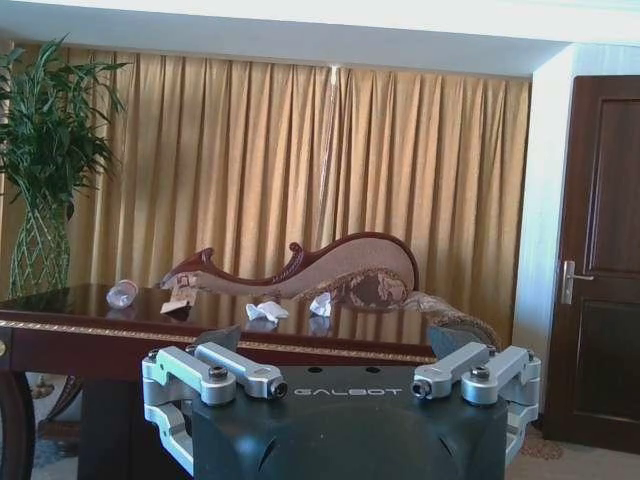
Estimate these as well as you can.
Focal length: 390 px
Input: does pixel (544, 240) sit closer to the lens than pixel (293, 219) does
Output: yes
Input: Which one's nearer, pixel (320, 204) or pixel (84, 70)? Answer in a sentence.
Output: In the comparison between pixel (320, 204) and pixel (84, 70), the closer to the camera is pixel (84, 70).
Input: Say the depth of pixel (300, 112). Answer in a sentence.
Output: Pixel (300, 112) sits 3.07 m from the camera.
Input: What's the distance to pixel (611, 271) from the camera position? Answer in a sentence.
Output: In this image, the depth of pixel (611, 271) is roughly 2.09 m.
Input: How far apart, point to point, are pixel (40, 63) and pixel (293, 219)? Answer in a sentence.
Output: As the crow flies, pixel (40, 63) to pixel (293, 219) is 1.86 m.
Input: How far away does pixel (40, 63) sit from the point where this was shot? Answer in a sentence.
Output: The depth of pixel (40, 63) is 2.28 m.
